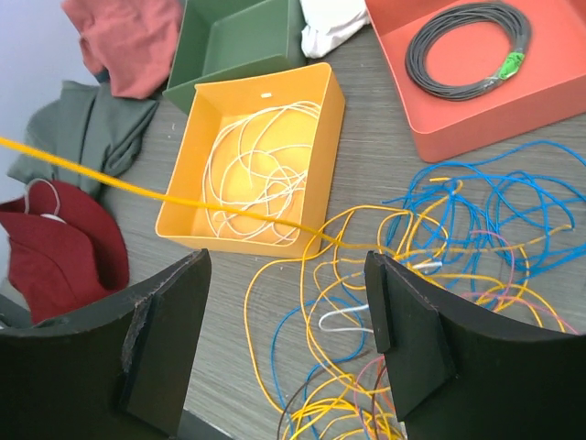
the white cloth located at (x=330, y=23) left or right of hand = right
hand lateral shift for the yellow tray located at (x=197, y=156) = 4.8 in left
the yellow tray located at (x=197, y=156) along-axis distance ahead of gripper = 10.7 in
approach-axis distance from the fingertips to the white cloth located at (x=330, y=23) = 14.7 in
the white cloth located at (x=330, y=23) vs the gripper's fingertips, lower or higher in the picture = higher
